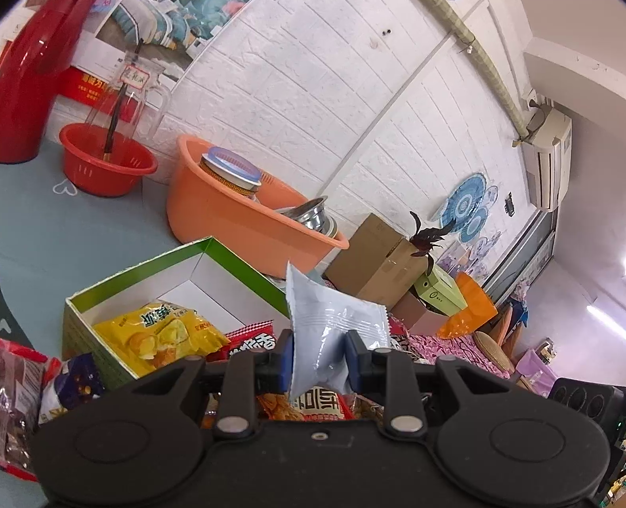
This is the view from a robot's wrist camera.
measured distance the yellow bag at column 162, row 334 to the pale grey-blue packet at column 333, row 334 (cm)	13.1
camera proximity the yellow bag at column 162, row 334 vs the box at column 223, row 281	yellow bag
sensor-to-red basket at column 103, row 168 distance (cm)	30.4
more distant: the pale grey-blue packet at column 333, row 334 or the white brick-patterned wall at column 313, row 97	white brick-patterned wall
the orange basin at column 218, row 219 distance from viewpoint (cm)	37.7
